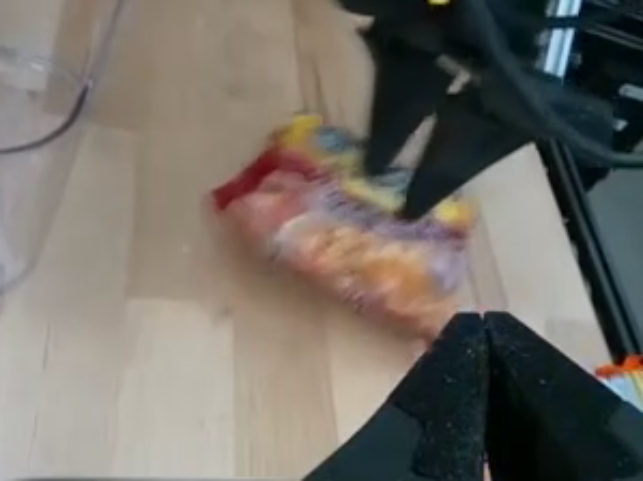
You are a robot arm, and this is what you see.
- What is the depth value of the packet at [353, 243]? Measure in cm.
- The camera sees the packet at [353, 243] at a depth of 35.0 centimeters.
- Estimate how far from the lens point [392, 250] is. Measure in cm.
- Relative to the camera, point [392, 250] sits at a depth of 35.5 centimeters.
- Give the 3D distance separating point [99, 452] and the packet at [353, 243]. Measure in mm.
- The distance separating point [99, 452] and the packet at [353, 243] is roughly 145 millimeters.
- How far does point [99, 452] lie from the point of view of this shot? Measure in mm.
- The camera is separated from point [99, 452] by 289 millimeters.
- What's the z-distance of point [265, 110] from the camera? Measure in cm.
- Seen from the camera, point [265, 110] lies at a depth of 43.4 centimeters.
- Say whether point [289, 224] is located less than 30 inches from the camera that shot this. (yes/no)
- yes
